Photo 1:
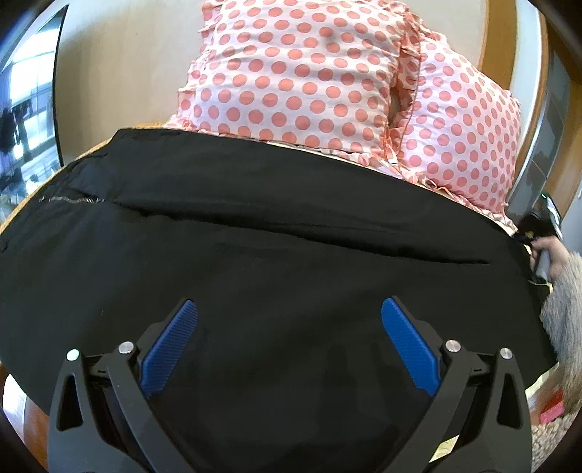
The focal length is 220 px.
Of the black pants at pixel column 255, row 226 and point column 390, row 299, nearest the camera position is point column 390, row 299.
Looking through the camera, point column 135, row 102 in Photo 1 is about 44.4 centimetres away.
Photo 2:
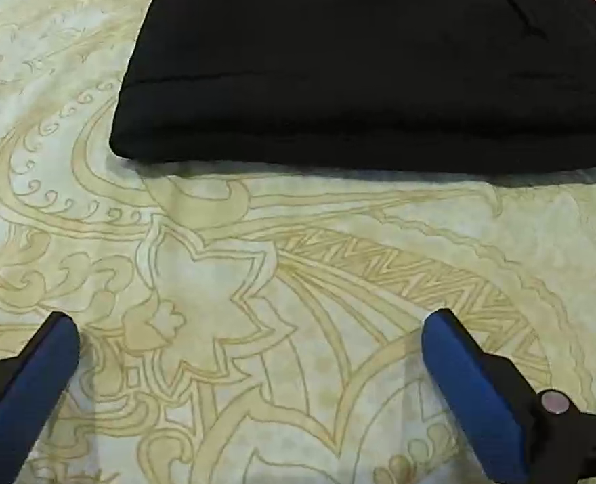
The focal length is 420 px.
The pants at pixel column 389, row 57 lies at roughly 16.8 centimetres from the camera.
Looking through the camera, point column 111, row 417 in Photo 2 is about 9.8 centimetres away.
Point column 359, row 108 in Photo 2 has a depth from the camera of 14.0 centimetres.
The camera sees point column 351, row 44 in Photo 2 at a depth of 17.2 centimetres.
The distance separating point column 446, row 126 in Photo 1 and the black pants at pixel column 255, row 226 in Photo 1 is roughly 46.2 centimetres.
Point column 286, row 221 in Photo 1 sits 19.6 centimetres from the camera.
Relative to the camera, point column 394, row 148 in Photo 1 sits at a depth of 45.7 centimetres.
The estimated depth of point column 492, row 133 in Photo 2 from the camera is 14.8 centimetres.
